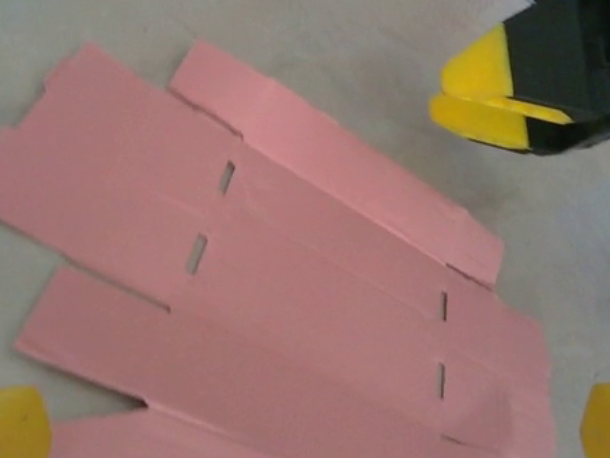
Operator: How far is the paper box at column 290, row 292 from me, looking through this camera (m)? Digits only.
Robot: 0.251
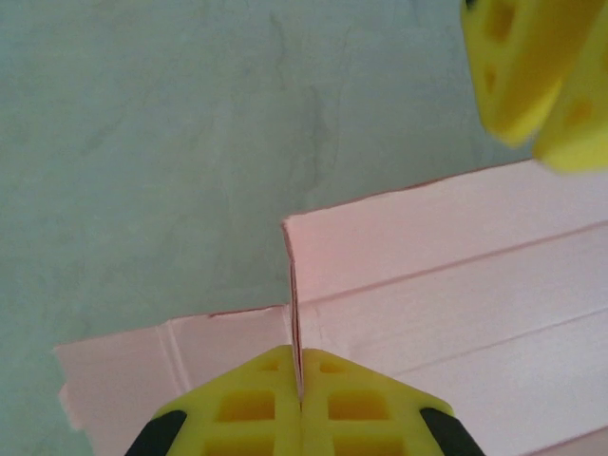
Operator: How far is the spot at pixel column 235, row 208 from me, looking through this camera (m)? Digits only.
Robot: 0.231
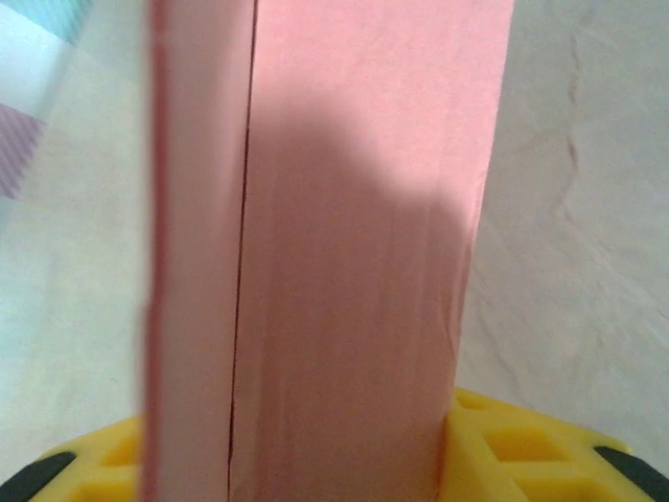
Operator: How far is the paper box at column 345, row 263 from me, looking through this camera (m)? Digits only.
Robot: 0.062
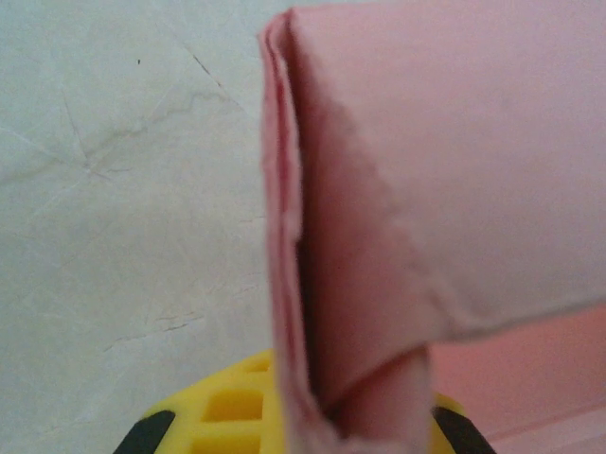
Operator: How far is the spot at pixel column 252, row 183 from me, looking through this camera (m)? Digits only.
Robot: 0.181
